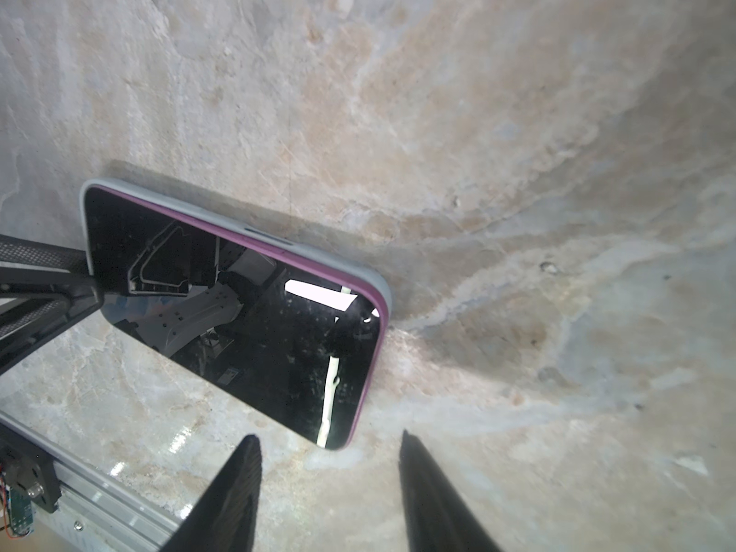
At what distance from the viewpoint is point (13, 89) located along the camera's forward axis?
5.25 inches

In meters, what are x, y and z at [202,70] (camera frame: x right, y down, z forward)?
(-0.062, -0.072, 0.109)

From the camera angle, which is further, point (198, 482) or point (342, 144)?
point (198, 482)

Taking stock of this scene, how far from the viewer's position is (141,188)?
0.411 ft

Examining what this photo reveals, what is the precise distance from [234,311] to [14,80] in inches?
6.24

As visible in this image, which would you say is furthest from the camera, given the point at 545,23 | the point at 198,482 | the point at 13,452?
the point at 13,452

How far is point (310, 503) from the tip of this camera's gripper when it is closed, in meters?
0.100

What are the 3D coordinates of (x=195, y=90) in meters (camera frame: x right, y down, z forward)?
(-0.067, -0.067, 0.112)

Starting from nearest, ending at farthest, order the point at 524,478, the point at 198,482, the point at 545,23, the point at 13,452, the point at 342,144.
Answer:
the point at 545,23 < the point at 342,144 < the point at 524,478 < the point at 198,482 < the point at 13,452

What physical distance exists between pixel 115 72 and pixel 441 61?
5.14 inches

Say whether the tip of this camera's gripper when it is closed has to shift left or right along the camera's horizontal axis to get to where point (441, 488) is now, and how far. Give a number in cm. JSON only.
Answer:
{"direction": "right", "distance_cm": 2.9}

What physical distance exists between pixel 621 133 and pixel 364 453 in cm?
14.3

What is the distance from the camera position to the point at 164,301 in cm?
13.0

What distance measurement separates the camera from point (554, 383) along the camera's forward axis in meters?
0.114

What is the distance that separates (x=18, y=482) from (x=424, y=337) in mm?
429

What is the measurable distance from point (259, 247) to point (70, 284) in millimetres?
96

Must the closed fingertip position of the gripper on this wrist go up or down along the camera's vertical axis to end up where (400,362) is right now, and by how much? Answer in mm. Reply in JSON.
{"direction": "up", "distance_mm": 18}

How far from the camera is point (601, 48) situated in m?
0.085

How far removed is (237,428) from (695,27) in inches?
8.46

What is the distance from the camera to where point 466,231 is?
105 mm

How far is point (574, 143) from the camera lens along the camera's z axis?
92 millimetres

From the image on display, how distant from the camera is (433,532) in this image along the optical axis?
6.8 centimetres

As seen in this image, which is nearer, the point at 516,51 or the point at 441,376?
the point at 516,51

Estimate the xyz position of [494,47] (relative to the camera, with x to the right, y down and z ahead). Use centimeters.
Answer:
(3.4, -5.8, 8.9)

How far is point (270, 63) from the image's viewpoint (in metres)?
0.103

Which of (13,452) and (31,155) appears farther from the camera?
(13,452)

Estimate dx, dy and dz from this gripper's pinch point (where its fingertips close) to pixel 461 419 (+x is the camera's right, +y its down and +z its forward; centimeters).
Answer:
(4.9, 0.2, 3.4)
